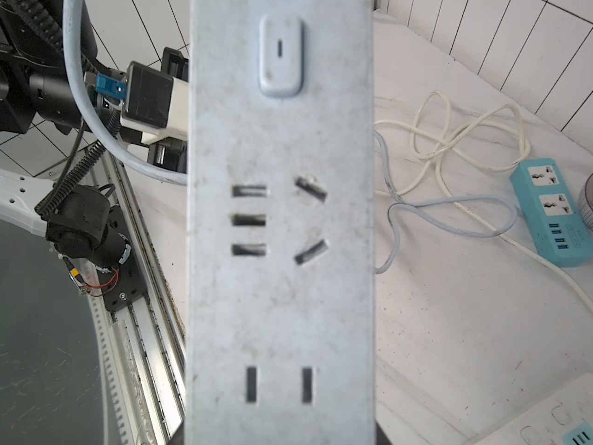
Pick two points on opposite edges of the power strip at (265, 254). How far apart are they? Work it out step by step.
Actual span ≈ 4.3 cm
Edges: (188, 254), (373, 254)
Span in pixels = 373 - 188 = 185 px
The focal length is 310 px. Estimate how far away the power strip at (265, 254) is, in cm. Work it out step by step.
Distance from the camera = focal length · actual span / span in pixels = 310 · 4.3 / 185 = 7.2 cm
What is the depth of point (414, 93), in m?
0.626
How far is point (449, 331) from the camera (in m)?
0.426
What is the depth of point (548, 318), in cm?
41.4
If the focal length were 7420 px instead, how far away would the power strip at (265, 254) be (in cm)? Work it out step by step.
Distance from the camera = focal length · actual span / span in pixels = 7420 · 4.3 / 185 = 172.5 cm
